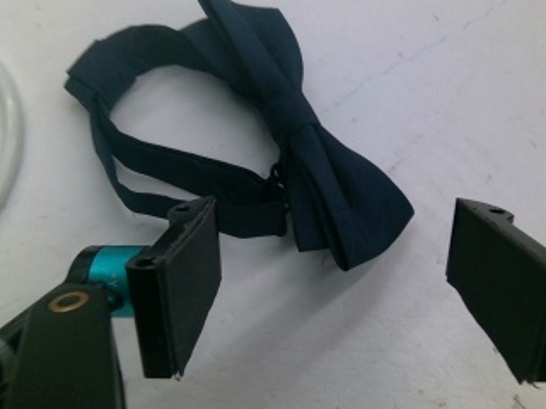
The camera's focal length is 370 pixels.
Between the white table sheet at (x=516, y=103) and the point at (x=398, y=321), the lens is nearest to the point at (x=398, y=321).
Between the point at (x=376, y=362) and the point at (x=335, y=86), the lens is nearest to the point at (x=376, y=362).
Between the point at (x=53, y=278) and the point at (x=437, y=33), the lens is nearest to the point at (x=53, y=278).
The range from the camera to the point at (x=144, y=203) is 5.2 in.
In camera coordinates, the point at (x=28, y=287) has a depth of 4.9 in.
